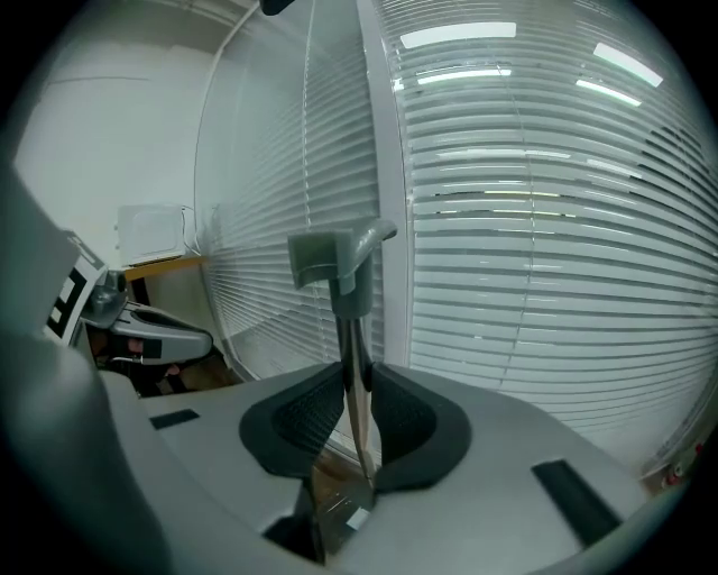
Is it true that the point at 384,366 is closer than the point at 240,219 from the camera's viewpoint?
Yes

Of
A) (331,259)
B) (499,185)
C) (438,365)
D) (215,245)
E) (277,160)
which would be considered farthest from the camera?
(215,245)

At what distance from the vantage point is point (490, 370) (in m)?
0.193

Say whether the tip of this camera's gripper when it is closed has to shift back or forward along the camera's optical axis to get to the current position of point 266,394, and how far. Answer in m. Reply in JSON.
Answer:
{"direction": "back", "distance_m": 0.044}

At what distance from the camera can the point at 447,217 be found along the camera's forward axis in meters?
0.182

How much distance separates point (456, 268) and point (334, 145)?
258mm

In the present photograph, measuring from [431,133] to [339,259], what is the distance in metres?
0.223

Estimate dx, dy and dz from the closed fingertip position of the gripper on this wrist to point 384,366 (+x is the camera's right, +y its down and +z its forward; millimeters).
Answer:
(22, -3, -9)

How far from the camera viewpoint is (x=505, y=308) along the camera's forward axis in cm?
17.1

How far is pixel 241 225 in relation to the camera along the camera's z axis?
416mm

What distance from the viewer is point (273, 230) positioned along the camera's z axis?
34.3cm

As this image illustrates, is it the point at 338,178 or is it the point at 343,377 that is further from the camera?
the point at 338,178

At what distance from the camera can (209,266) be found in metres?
0.695

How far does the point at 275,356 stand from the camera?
19.95 inches

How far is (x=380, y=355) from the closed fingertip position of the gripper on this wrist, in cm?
18.5

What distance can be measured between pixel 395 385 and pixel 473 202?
0.203 meters

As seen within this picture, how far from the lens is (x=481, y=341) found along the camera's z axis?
19.4cm

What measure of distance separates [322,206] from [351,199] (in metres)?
0.057

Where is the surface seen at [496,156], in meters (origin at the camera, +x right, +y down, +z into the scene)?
(0.155, -0.146, 0.133)

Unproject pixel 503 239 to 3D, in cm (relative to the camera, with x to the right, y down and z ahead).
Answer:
(16.3, -5.2, 15.7)

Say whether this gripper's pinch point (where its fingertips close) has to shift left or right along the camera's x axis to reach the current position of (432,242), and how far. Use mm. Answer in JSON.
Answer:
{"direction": "right", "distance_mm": 97}

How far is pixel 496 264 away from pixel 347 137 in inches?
10.73

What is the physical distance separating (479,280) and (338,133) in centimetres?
29.7

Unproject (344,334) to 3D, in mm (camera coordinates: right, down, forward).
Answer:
(-9, 28, 94)

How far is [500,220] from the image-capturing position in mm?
153

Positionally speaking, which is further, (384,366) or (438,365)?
(438,365)

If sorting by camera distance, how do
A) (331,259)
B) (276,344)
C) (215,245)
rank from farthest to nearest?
(215,245), (276,344), (331,259)
